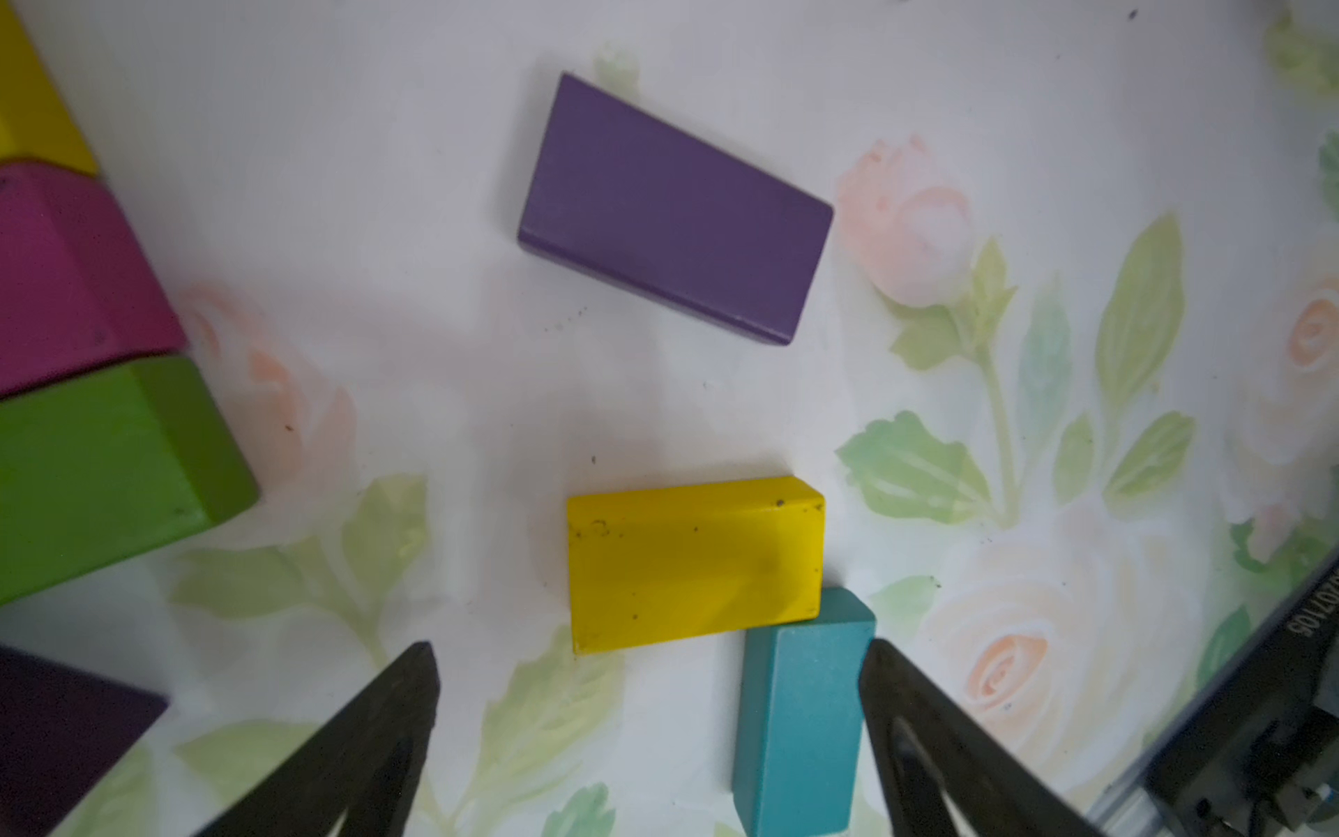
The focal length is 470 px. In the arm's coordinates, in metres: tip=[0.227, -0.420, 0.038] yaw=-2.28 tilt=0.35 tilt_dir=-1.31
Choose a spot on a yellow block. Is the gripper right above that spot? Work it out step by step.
Yellow block: pixel (697, 565)
Where the gripper would land: (644, 627)
Gap right in the picture: about 0.012 m
Gap up in the picture: about 0.013 m
Picture right, in the arm's axes = (cos(yaw), sin(yaw)) = (cos(-2.28), sin(-2.28)) = (-0.651, -0.759)
Picture up, in the arm's axes = (-sin(yaw), cos(yaw)) = (0.759, -0.651)
Move = gap right * picture right + gap up * picture up = 0.012 * (-0.651, -0.759) + 0.013 * (0.759, -0.651) = (0.002, -0.018) m
Target = tip + move = (0.227, -0.420) + (0.002, -0.018) = (0.229, -0.438) m
Length of the move = sqrt(0.002^2 + (-0.018)^2) = 0.018 m
Lined up (within 0.02 m)? 0.018 < 0.02, so yes
